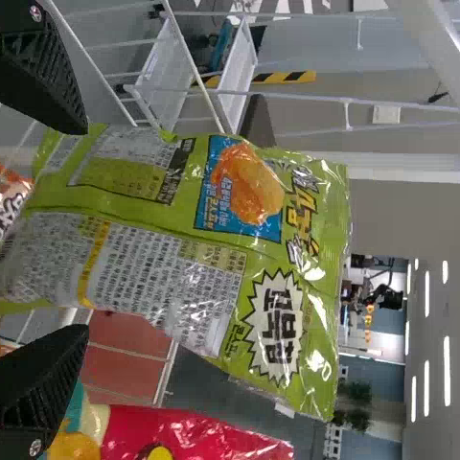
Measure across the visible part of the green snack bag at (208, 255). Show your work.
Actual span ≈ 19.2 cm
Opposite edges: (26, 202), (339, 294)
Span in pixels = sqrt((339 - 26)^2 + (294 - 202)^2) = 326 px
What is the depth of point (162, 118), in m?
1.967
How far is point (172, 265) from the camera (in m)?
0.189
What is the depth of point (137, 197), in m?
0.208
